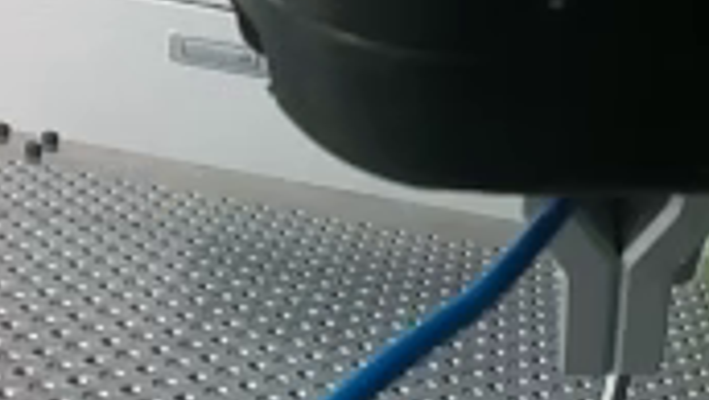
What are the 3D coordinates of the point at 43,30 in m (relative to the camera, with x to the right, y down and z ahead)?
(-0.293, -0.159, 1.266)

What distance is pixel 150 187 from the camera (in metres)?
0.74

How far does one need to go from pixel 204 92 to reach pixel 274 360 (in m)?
0.76

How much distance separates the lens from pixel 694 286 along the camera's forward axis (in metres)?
0.71

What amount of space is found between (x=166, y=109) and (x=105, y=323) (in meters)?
0.74

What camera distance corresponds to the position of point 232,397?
19.36 inches

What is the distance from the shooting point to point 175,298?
23.02 inches

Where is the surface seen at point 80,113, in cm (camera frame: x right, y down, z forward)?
(-26.4, -8.2, 128.0)

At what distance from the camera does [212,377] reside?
0.51 meters

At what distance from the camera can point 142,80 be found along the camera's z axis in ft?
4.15

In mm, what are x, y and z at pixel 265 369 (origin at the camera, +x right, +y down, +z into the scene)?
(-37, 70, 524)

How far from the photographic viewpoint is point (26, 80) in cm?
127.7

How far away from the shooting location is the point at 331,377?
1.718 ft

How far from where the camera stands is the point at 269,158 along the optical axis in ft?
4.17
